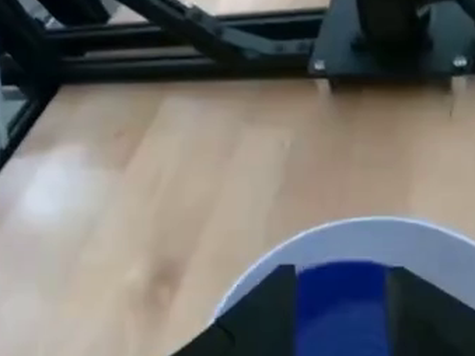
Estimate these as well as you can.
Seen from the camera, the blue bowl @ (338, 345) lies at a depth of 8.7 inches.
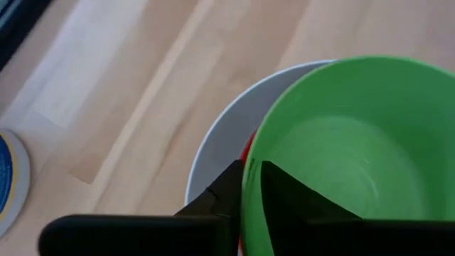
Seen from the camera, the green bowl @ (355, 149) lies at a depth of 4.8 inches.
